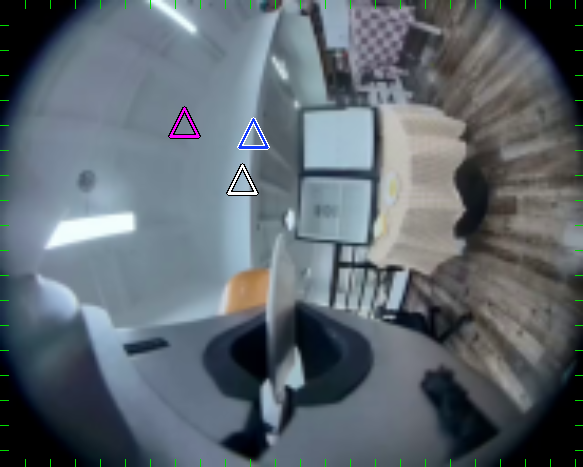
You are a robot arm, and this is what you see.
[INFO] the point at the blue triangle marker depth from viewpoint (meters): 1.84
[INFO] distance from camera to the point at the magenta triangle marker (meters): 2.01
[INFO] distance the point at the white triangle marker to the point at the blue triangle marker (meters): 0.76
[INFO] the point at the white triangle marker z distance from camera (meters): 1.96
